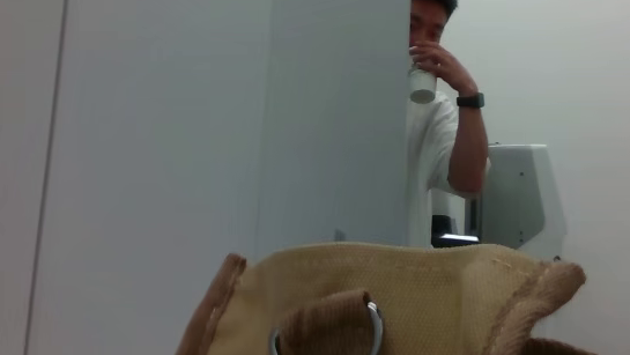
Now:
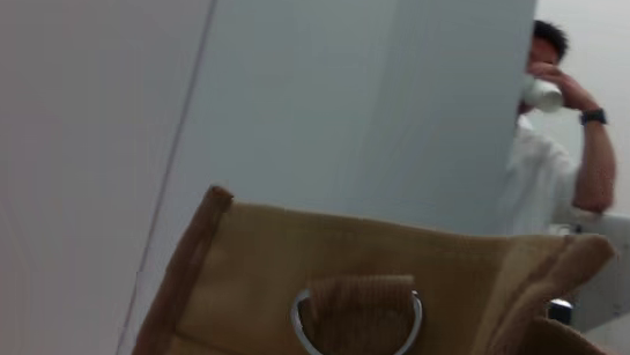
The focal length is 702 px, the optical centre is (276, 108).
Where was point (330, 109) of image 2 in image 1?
[219, 100]
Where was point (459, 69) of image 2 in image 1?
[346, 33]
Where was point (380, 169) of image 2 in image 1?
[283, 153]
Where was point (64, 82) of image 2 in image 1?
out of view
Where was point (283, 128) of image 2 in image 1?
[171, 132]
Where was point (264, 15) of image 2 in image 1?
[127, 10]
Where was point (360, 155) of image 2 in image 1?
[259, 143]
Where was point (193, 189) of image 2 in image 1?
[77, 223]
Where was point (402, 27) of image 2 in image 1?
out of view
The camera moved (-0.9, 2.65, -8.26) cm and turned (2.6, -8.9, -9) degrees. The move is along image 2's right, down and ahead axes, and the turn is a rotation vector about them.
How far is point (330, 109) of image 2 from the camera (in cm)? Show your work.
In image 1: (219, 100)
Lens distortion: small
Without the rotation = (219, 100) rotated by (-2.6, 8.9, 9) degrees = (327, 132)
Parallax in y = 132 − 109 = 23 px
Pixels from centre = 132 − 108 = 24 px
Depth = (focal length × move down − pixels from centre × move ahead) / parallax = (702 × 2.65 − 24 × (-8.26)) / 23 = (1860.3 − (-198.24)) / 23 = 2058.54 / 23 = 89.5 cm
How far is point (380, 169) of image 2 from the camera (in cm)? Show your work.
In image 1: (283, 153)
Lens distortion: small
Without the rotation = (283, 153) rotated by (-2.6, 8.9, 9) degrees = (383, 195)
Parallax in y = 195 − 169 = 26 px
Pixels from centre = 195 − 108 = 87 px
Depth = (focal length × move down − pixels from centre × move ahead) / parallax = (702 × 2.65 − 87 × (-8.26)) / 26 = (1860.3 − (-718.62)) / 26 = 2578.92 / 26 = 99.2 cm
